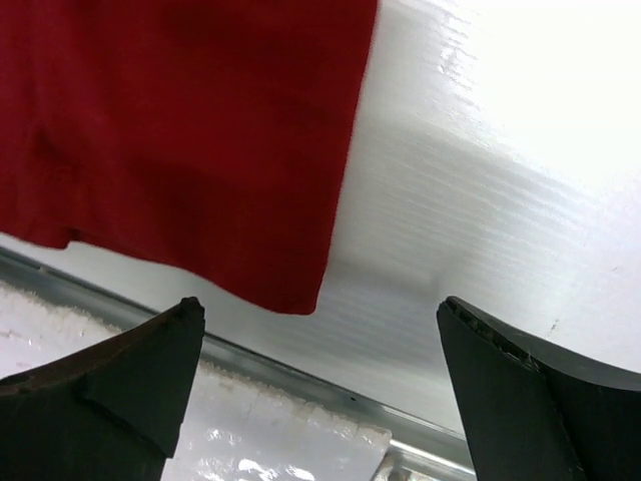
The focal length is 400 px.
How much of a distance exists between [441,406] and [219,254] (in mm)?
122

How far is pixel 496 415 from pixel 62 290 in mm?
202

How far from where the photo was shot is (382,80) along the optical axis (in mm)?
123

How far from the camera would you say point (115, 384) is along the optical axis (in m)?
0.083

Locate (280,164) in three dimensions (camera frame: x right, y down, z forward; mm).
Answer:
(-16, -28, 137)

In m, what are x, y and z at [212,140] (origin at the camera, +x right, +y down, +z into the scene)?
(-0.040, -0.037, 0.137)

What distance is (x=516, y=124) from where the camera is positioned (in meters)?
0.122

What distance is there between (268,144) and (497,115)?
75mm

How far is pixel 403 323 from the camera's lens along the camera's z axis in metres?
0.163

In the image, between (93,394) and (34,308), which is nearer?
(93,394)

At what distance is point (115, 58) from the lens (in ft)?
0.426

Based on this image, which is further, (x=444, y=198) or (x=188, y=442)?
(x=188, y=442)

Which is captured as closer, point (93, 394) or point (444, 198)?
point (93, 394)

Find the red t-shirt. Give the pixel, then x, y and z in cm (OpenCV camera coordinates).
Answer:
[180, 130], at (-5.1, -4.0, 13.8)

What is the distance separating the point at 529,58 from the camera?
11.4 centimetres

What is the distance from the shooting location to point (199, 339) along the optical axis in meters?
0.138

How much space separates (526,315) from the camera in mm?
151

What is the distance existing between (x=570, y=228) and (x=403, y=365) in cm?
8.7
